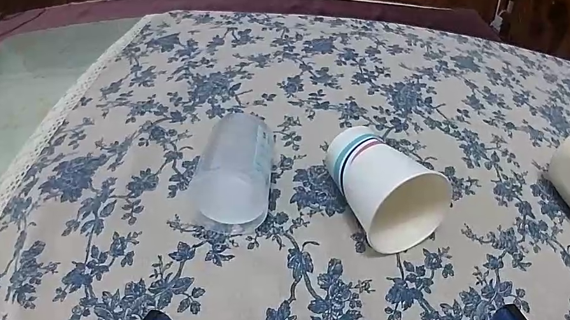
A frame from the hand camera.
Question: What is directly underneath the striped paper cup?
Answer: A floral-patterned cloth

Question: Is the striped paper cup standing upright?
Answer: No, it is on its side

Question: The white paper cup at [390, 197] — depth in inches? Digits only.
Answer: 10

Question: I'm about to grab the white paper cup at [390, 197]. How wide is it in inches? Digits only.
Answer: 2

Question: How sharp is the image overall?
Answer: Somewhat soft and grainy

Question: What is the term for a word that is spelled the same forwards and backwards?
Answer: Such a word is called a palindrome.

